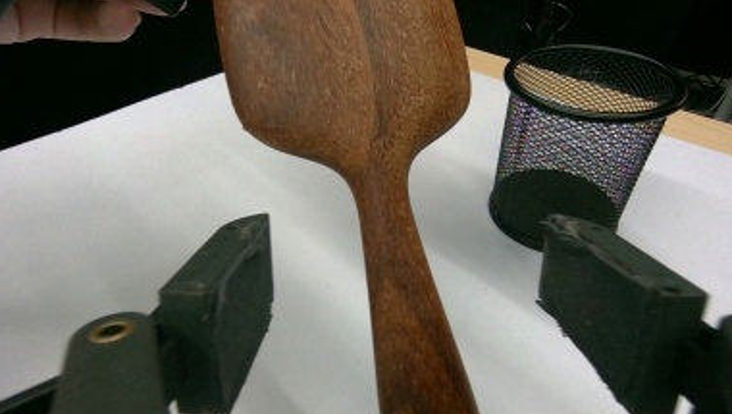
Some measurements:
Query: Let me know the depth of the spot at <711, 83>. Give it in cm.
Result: 157.8 centimetres
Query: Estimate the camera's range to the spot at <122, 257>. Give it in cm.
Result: 27.8 centimetres
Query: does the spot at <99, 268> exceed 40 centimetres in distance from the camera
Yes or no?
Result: No
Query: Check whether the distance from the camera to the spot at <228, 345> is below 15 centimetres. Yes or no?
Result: Yes
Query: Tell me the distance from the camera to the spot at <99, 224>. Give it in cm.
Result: 30.4 centimetres
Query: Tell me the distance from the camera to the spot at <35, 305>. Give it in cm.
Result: 25.1 centimetres
